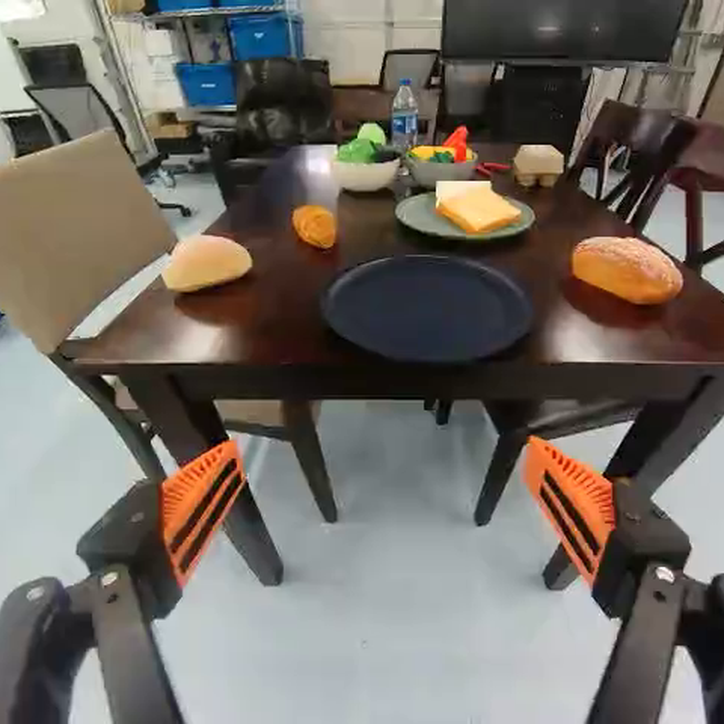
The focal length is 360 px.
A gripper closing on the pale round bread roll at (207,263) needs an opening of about 7 centimetres.
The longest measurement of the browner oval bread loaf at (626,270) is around 14 centimetres.
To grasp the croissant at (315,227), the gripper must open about 7 centimetres.
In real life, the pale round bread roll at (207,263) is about 11 centimetres long.
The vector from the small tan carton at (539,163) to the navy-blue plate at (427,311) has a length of 64 centimetres.
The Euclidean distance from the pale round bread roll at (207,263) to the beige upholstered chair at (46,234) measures 44 centimetres.
